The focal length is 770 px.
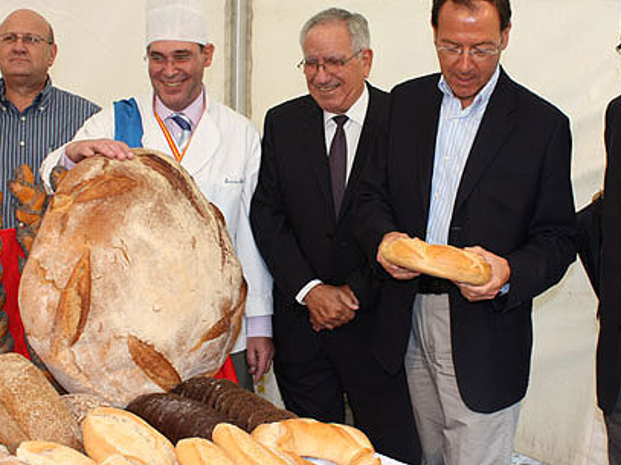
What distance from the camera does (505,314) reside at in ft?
6.94

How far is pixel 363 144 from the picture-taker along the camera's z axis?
249 centimetres

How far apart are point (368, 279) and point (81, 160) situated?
1.01 m

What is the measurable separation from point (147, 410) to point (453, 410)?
1.02m

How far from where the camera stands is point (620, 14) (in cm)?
274

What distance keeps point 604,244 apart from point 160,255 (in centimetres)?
126

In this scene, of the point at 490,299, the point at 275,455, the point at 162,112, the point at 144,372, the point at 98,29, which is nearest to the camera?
the point at 275,455

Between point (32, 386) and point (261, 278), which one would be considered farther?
point (261, 278)

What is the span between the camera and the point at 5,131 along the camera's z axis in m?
3.11

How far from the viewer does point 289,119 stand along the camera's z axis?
102 inches

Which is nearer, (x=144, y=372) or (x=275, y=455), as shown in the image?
(x=275, y=455)

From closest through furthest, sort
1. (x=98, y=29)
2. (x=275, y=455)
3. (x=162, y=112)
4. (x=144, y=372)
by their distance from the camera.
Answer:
(x=275, y=455) < (x=144, y=372) < (x=162, y=112) < (x=98, y=29)

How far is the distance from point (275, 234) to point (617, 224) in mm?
1047

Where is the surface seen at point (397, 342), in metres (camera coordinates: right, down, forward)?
(0.25, 0.31, 2.20)

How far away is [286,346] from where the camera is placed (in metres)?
2.65

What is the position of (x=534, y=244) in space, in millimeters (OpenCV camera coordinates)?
(606, 33, 2050)

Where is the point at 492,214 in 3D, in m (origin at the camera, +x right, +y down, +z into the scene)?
(0.49, -0.05, 2.05)

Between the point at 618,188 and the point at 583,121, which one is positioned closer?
the point at 618,188

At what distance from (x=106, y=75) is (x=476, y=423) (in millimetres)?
2756

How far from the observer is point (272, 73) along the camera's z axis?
4.30 meters

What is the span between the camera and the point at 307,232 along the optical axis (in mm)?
2523

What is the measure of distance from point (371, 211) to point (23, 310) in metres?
1.05

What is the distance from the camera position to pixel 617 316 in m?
2.06
